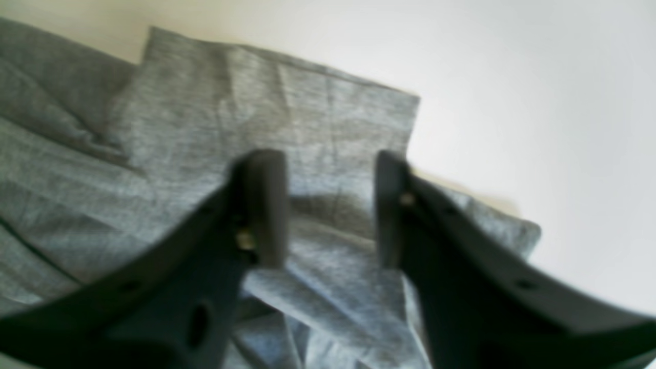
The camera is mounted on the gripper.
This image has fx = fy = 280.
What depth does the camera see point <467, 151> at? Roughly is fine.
Roughly 0.19 metres from the viewpoint.

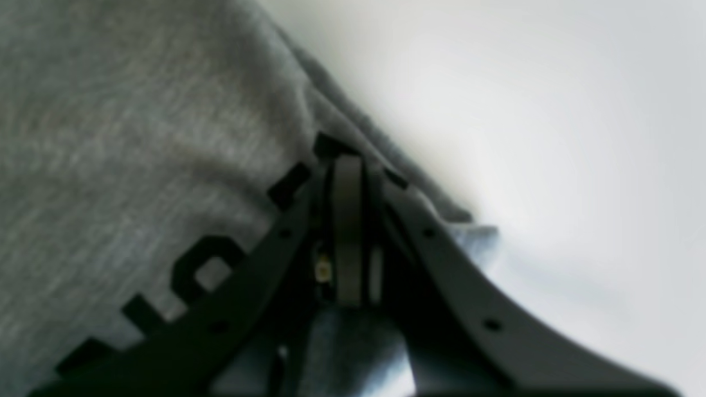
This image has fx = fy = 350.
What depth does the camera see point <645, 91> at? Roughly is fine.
Roughly 0.11 metres from the viewpoint.

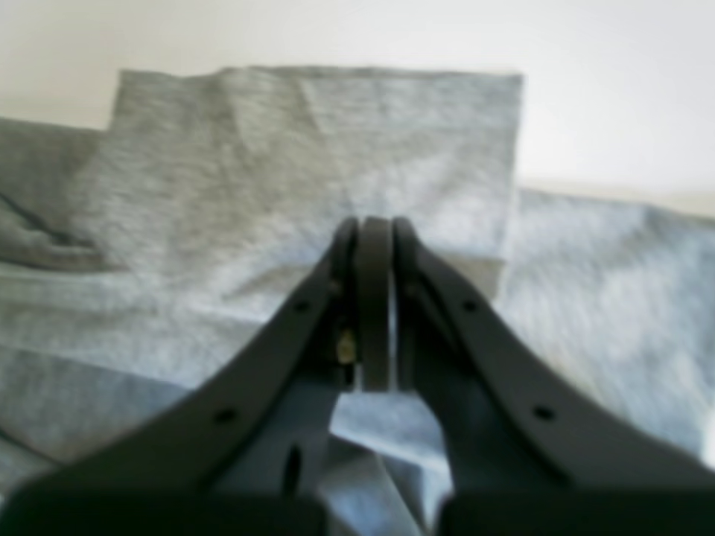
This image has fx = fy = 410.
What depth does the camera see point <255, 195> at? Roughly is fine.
Roughly 0.18 metres from the viewpoint.

